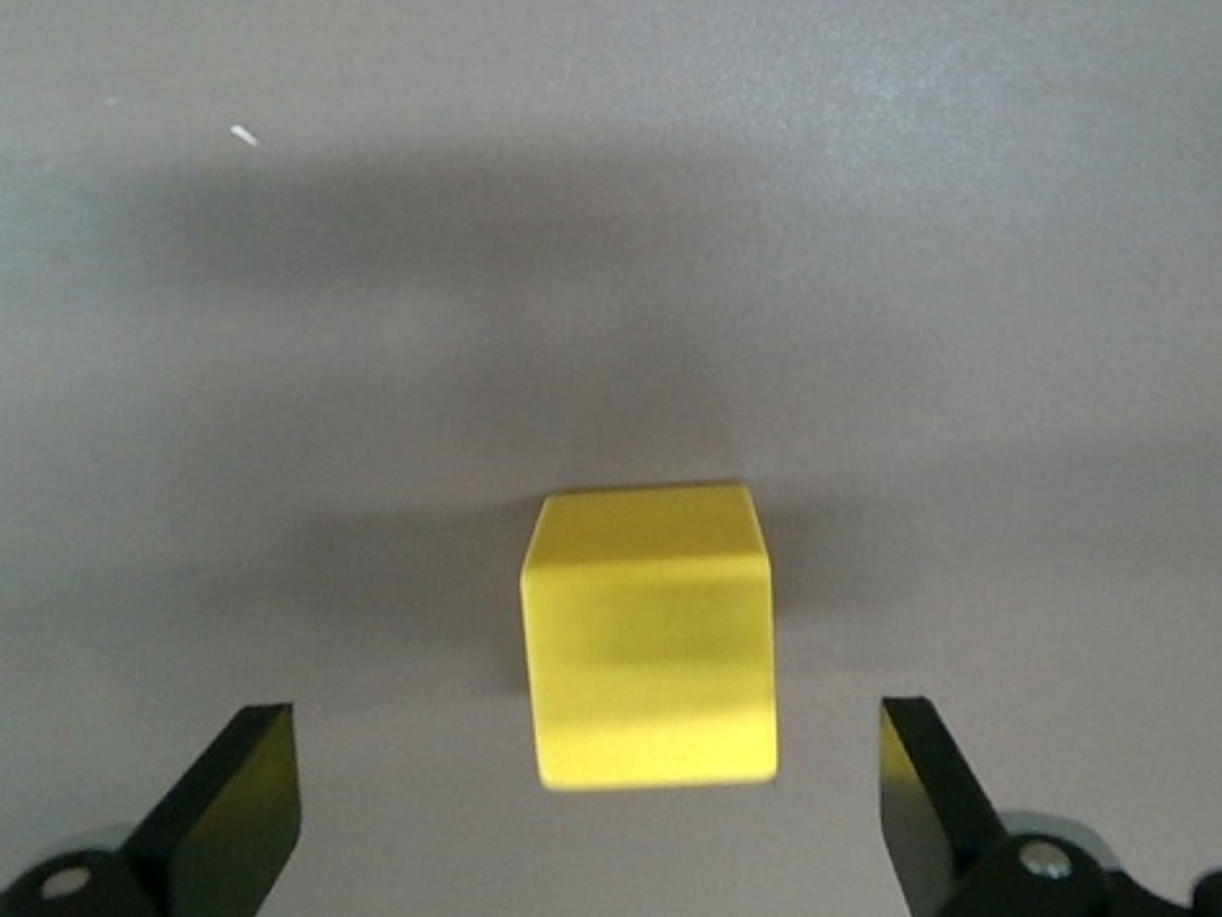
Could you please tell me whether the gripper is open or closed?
The gripper is open.
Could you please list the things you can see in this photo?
A yellow block, two gripper fingers, a small white fleck and a grey surface.
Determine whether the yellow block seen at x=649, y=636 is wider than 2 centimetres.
Yes.
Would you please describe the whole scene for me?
A yellow block sits on a plain grey surface, with soft shadows falling around it. Two dark gripper fingers reach in from the bottom corners, one on each side. A small white fleck lies on the surface towards the upper left.
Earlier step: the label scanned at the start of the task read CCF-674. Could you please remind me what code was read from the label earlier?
The code read from the label was CCF-674.
